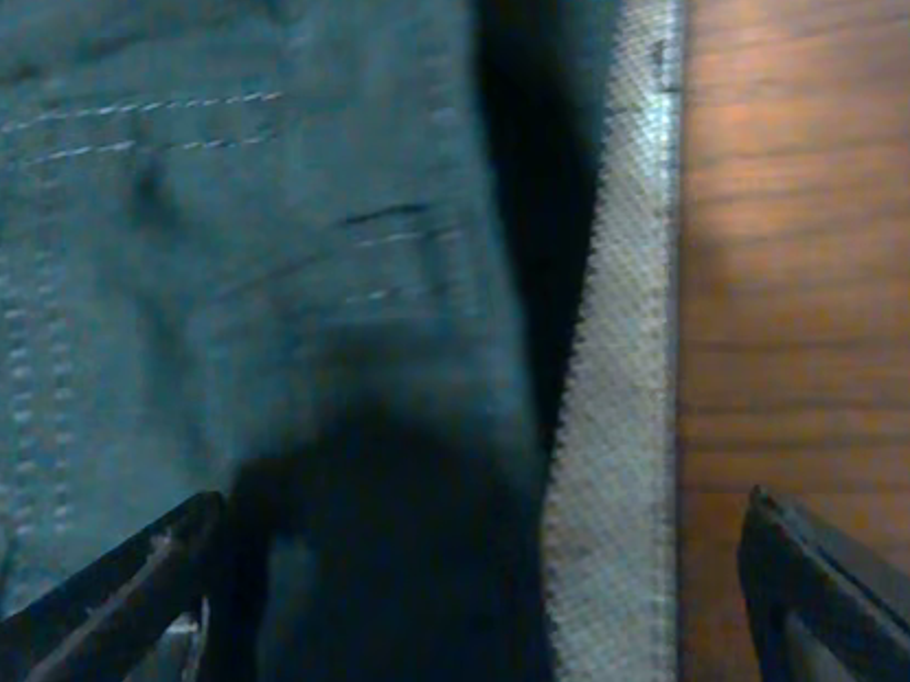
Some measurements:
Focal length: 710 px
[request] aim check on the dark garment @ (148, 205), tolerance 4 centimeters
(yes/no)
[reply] no
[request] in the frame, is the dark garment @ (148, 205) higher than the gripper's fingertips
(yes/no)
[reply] yes
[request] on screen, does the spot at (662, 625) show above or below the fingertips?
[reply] below
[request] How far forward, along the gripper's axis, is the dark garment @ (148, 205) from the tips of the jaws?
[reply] 5.0 centimeters
